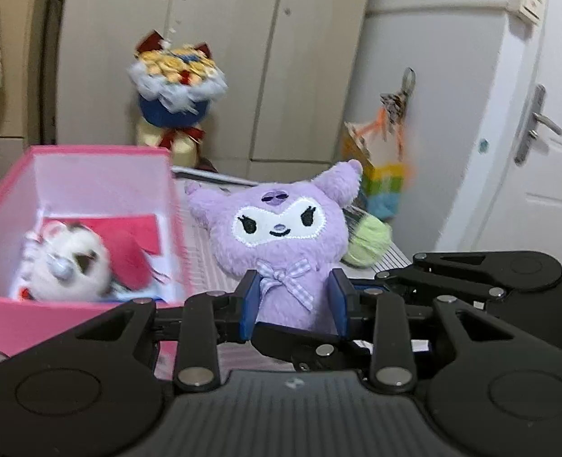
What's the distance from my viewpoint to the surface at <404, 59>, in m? 0.940 metres
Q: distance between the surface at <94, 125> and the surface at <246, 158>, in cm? 57.0 centimetres
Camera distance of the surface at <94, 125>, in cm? 96.2 centimetres
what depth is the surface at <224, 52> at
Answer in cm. 99.7 centimetres
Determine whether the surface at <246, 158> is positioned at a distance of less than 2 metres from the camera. yes
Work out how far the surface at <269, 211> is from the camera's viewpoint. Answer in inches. 7.1 inches
